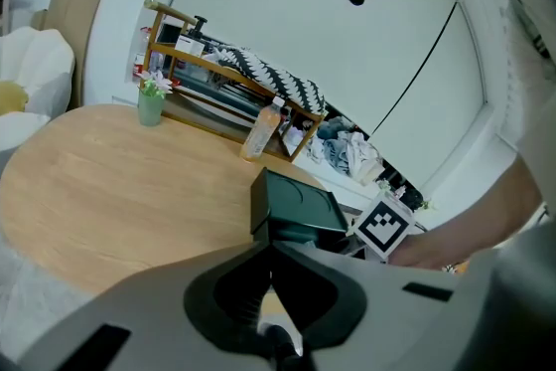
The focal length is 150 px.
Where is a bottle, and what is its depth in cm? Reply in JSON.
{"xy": [269, 116], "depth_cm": 41.1}
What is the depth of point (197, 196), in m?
0.302
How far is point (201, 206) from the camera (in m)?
0.290
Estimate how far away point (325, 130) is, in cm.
144.5
